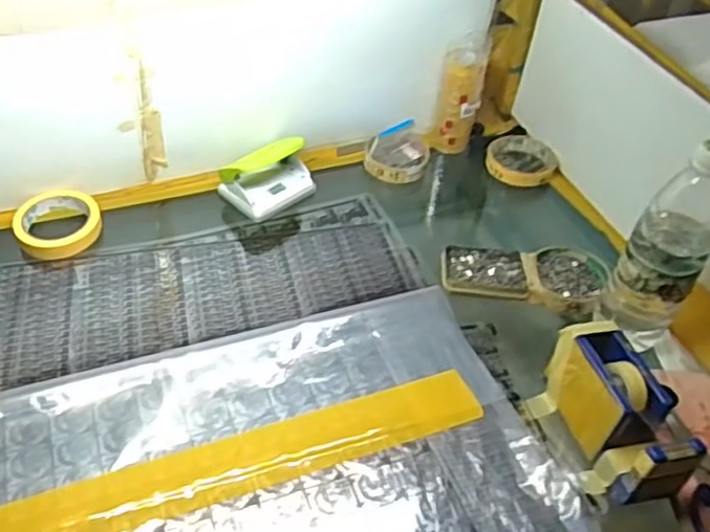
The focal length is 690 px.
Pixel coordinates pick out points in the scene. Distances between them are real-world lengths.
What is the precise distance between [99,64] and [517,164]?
56.4cm

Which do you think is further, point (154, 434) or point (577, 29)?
point (577, 29)

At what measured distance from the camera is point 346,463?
0.609 m

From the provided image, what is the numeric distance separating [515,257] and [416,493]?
313 millimetres

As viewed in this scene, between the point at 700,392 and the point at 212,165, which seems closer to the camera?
the point at 700,392

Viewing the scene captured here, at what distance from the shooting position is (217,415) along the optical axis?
24.62 inches

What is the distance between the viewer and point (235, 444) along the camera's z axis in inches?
23.88

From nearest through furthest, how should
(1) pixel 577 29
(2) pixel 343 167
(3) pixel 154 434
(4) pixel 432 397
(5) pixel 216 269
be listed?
(3) pixel 154 434, (4) pixel 432 397, (5) pixel 216 269, (1) pixel 577 29, (2) pixel 343 167

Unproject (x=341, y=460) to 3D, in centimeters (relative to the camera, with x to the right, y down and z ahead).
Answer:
(-1.5, 16.8, 61.0)

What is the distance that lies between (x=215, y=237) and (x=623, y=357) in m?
0.443

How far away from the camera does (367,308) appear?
73.5cm

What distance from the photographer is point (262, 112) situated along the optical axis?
897mm

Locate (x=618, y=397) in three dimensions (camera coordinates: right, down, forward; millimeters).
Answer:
(207, 104, 598)

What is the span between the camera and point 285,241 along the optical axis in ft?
2.645

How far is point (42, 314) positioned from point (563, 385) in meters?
0.517

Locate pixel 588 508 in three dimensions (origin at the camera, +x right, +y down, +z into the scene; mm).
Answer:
(186, 196, 606)

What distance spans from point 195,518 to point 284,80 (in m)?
0.561

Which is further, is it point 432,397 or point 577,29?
point 577,29

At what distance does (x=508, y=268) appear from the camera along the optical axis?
2.616 feet

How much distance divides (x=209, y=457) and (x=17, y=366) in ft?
0.716

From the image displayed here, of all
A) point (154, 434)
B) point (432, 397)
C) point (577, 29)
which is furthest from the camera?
point (577, 29)

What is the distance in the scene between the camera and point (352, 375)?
0.675m

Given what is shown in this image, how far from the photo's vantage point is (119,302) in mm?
712
